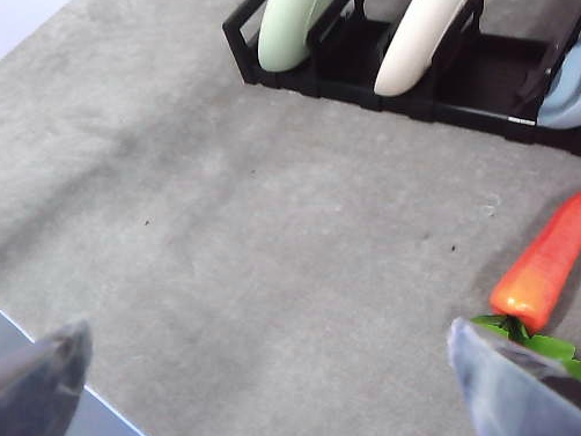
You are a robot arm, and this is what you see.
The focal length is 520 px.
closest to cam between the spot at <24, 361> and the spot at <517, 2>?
spot at <24, 361>
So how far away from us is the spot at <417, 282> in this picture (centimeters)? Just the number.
41.8
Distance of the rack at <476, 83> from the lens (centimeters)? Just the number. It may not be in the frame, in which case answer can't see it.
52.1
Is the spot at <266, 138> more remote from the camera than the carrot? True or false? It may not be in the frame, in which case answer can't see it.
True.
